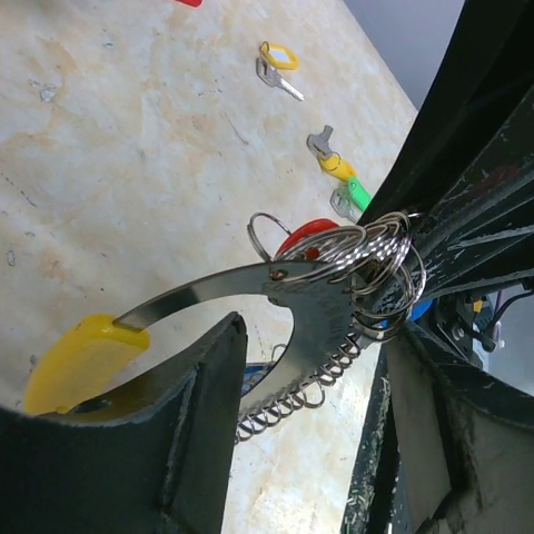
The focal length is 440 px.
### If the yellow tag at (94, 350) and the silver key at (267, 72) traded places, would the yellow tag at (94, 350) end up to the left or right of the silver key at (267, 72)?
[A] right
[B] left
[A]

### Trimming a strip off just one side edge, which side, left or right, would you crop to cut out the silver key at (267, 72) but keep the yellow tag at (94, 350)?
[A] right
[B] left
[A]

